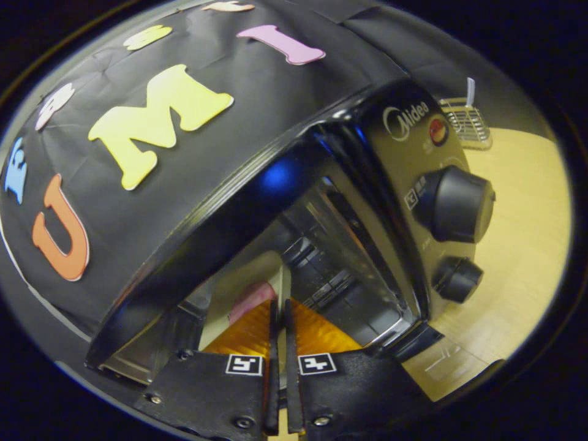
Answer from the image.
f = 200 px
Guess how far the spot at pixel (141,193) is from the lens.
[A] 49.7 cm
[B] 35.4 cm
[B] 35.4 cm
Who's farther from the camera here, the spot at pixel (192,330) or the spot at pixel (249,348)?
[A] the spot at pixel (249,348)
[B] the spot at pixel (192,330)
[B] the spot at pixel (192,330)
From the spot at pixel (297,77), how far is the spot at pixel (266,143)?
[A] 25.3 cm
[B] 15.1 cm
[A] 25.3 cm
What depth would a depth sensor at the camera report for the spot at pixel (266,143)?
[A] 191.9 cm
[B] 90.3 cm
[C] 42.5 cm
[C] 42.5 cm
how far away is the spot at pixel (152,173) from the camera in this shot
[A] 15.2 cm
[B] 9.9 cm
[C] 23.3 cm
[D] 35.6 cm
[D] 35.6 cm
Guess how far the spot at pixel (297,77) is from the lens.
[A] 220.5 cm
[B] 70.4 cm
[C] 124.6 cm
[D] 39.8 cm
[D] 39.8 cm
